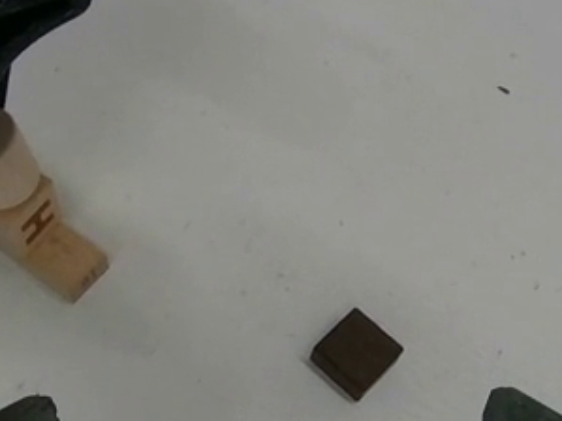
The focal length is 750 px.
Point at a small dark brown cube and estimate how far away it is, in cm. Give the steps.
Position in the image: (358, 352)
Edges: (331, 379), (380, 327)
Apparent size = √((380 − 331)² + (379 − 327)²) = 71 px
Physical size ≈ 3.3 cm
Depth = focal length × physical size / apparent size = 750 × 3.3 / 71 = 34.9 cm
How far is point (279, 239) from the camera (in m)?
0.365
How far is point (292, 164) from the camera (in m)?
0.386
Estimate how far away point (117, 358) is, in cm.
32.7
